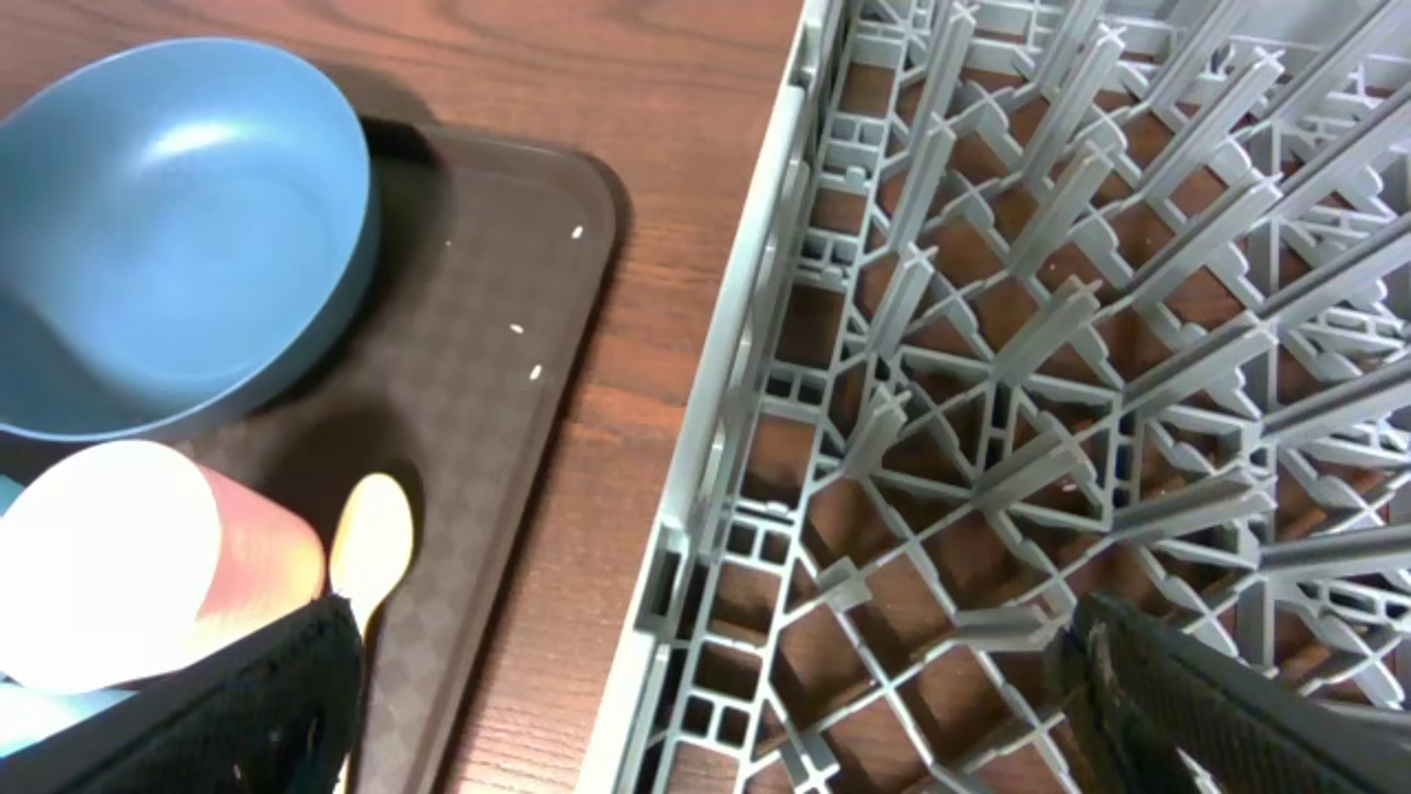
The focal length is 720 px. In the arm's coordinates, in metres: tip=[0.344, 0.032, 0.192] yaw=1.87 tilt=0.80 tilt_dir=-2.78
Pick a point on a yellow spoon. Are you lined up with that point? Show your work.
Yellow spoon: at (369, 559)
Where the gripper would land if lowered straight down: (734, 667)
Error right in the picture ≈ -0.149 m
Error up in the picture ≈ 0.040 m
Picture right, in the arm's axes = (cos(yaw), sin(yaw)) = (cos(1.87), sin(1.87)) = (-0.295, 0.956)
Picture up, in the arm's axes = (-sin(yaw), cos(yaw)) = (-0.956, -0.295)
Move = error right · picture right + error up · picture up = -0.149 · (-0.295, 0.956) + 0.040 · (-0.956, -0.295) = (0.006, -0.154) m
Target = tip + move = (0.344, 0.032) + (0.006, -0.154) = (0.350, -0.122) m
Distance to move = √(0.006² + (-0.154)²) = 0.154 m
Lined up (within 0.02 m)? 0.154 ≥ 0.02, so no
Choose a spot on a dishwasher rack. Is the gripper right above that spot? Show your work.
Dishwasher rack: at (1050, 393)
Where the gripper would land if lowered straight down: (734, 667)
Error right in the picture ≈ 0.132 m
Error up in the picture ≈ 0.107 m
Picture right, in the arm's axes = (cos(yaw), sin(yaw)) = (cos(1.87), sin(1.87)) = (-0.295, 0.956)
Picture up, in the arm's axes = (-sin(yaw), cos(yaw)) = (-0.956, -0.295)
Move = error right · picture right + error up · picture up = 0.132 · (-0.295, 0.956) + 0.107 · (-0.956, -0.295) = (-0.141, 0.095) m
Target = tip + move = (0.344, 0.032) + (-0.141, 0.095) = (0.203, 0.127) m
Distance to move = √((-0.141)² + 0.095²) = 0.170 m
Lined up (within 0.02 m)? 0.170 ≥ 0.02, so no
